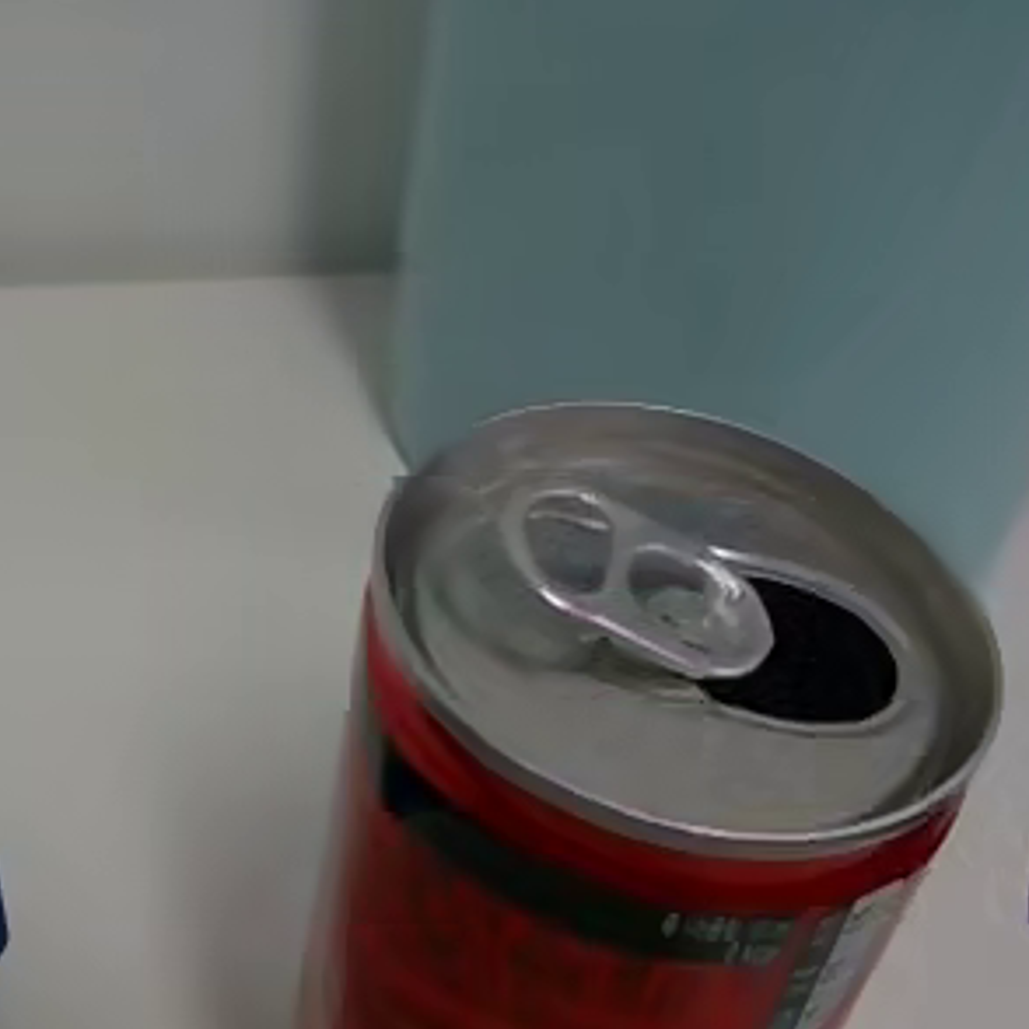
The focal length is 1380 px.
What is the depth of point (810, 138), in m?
0.21
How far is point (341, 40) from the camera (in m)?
0.32
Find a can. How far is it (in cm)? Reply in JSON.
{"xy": [624, 782], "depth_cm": 9.7}
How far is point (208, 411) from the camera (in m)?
0.30
